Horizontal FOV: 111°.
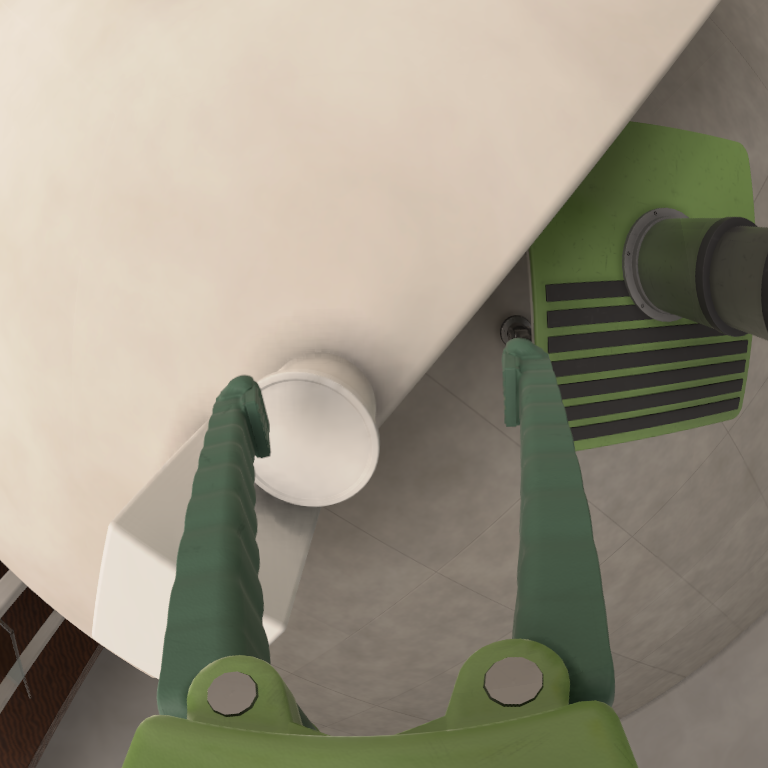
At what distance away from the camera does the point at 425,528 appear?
1.360 meters

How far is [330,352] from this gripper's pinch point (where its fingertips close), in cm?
12.6

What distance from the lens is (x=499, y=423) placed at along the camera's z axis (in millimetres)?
1210

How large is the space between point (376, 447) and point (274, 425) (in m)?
0.077

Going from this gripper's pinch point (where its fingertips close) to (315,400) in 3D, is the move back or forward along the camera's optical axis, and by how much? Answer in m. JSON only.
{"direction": "forward", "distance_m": 0.044}

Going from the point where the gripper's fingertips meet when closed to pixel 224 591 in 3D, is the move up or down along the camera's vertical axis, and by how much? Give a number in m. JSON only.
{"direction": "down", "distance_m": 0.045}

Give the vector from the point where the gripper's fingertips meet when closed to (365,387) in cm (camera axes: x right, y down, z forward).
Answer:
(-1.4, 0.0, 9.3)

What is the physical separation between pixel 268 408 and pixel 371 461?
0.085 meters

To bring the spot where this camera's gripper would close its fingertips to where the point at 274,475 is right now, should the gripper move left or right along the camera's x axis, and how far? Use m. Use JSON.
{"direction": "left", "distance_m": 0.086}

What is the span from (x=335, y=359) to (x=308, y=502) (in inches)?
4.74

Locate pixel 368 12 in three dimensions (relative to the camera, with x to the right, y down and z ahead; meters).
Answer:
(-0.014, -0.324, 0.240)

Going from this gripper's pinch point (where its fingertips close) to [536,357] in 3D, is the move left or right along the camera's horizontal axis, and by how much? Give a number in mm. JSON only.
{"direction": "right", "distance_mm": 82}

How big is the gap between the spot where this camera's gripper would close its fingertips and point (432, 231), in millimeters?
153

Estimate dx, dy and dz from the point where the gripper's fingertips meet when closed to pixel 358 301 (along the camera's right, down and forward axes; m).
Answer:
(-0.021, -0.072, 0.097)

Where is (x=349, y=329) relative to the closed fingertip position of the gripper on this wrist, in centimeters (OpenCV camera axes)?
(-2.9, -4.9, 10.5)

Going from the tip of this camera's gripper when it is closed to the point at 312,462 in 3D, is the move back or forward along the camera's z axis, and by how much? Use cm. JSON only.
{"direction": "forward", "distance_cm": 6.1}

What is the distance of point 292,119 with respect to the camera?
27.9 centimetres

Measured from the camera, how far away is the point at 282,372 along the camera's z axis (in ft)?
0.892

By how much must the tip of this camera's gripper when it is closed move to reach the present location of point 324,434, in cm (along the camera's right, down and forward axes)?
(-4.2, 3.4, 5.3)

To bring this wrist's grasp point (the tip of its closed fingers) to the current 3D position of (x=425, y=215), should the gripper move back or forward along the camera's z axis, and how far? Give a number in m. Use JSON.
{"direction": "forward", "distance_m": 0.070}
